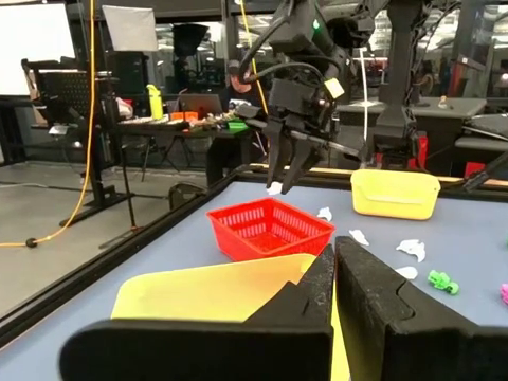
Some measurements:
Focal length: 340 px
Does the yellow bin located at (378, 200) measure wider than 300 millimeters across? nope
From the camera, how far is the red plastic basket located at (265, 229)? 544 millimeters
